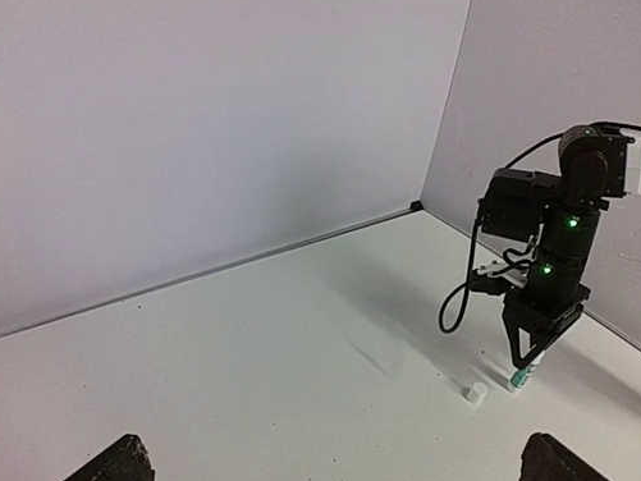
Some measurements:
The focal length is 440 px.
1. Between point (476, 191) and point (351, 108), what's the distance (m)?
0.335 meters
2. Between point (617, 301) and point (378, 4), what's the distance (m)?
0.657 meters
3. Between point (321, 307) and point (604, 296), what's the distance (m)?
0.517 meters
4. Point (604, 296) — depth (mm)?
670 millimeters
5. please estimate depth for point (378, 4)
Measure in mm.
613 millimeters
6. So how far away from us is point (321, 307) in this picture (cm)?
60.4 centimeters
